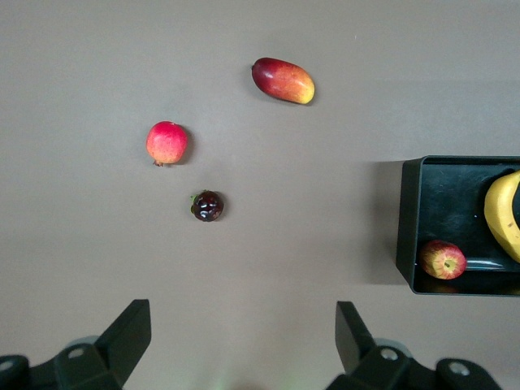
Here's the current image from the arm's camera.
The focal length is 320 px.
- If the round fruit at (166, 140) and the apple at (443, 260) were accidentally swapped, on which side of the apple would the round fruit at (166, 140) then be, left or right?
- right
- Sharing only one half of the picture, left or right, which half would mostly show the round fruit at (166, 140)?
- left
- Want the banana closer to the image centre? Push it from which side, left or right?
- right
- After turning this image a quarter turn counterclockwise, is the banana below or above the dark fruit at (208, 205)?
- above
